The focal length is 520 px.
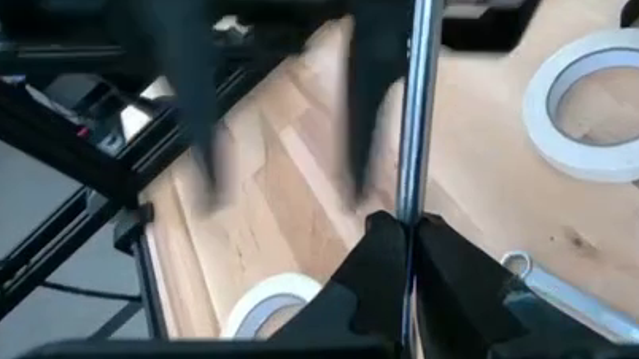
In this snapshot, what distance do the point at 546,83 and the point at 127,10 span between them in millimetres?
305

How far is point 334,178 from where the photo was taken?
45.7 centimetres

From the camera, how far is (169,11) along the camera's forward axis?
13.4cm

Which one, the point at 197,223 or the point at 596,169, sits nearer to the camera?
the point at 596,169

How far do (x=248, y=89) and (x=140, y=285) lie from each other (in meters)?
0.240

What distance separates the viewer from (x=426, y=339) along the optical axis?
8.8 cm

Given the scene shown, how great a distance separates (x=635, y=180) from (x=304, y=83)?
33.9 centimetres

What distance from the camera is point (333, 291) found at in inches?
2.77

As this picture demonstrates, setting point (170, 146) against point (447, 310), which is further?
point (170, 146)

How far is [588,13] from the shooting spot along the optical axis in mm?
384

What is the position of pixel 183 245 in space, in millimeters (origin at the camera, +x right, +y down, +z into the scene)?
(-135, 65, 533)

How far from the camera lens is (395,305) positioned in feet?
0.218

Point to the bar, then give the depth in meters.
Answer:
(410, 197), 0.100 meters

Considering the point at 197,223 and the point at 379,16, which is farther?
the point at 197,223

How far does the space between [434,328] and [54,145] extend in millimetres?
554

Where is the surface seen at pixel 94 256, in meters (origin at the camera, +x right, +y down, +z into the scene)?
(-0.262, 0.089, 0.628)

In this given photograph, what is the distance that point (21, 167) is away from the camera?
118.44 inches

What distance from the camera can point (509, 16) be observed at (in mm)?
180
